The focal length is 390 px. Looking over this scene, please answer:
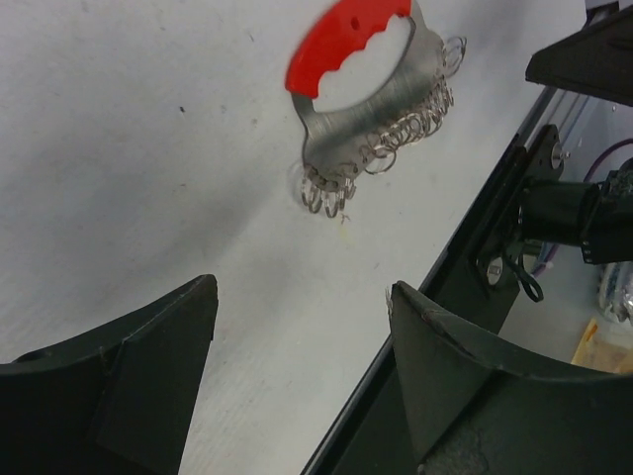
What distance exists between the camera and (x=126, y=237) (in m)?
0.169

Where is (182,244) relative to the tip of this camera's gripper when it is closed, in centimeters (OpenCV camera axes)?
(-5.8, -1.6, 3.6)

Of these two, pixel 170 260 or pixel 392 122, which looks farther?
pixel 392 122

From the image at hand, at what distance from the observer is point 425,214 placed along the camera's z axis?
1.001 feet

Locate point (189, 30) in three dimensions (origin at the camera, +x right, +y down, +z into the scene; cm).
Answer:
(-5.6, -9.4, 17.1)

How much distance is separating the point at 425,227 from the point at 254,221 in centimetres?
15.6

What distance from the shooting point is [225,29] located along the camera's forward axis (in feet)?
0.594

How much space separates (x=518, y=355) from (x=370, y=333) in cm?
21.1

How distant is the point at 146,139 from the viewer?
0.550ft

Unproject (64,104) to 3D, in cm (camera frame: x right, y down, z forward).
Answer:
(-9.6, -5.3, 14.7)

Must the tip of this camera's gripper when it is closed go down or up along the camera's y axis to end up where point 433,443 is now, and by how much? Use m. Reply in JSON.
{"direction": "down", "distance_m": 0.029}

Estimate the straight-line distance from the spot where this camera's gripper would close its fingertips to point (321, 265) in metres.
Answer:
0.096

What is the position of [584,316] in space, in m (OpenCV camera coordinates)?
(0.443, 0.122, 0.631)

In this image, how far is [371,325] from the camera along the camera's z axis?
28.5cm

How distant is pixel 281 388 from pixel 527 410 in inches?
8.18

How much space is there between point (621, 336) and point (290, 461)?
0.643 m

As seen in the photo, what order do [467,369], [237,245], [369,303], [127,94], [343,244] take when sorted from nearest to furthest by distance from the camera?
[467,369] → [127,94] → [237,245] → [343,244] → [369,303]

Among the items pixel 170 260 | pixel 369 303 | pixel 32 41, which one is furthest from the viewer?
pixel 369 303

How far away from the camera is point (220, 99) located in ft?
0.608

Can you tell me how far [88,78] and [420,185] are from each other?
224 millimetres

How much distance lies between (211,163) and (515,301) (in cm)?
39.6

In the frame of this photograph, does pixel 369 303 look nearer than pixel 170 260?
No

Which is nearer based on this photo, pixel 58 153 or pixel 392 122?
pixel 58 153

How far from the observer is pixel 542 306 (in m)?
0.502

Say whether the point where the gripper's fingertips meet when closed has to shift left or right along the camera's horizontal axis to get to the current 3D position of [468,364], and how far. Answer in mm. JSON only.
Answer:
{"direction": "right", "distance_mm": 34}

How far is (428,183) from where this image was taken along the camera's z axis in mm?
302

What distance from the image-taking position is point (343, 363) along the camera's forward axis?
273 millimetres
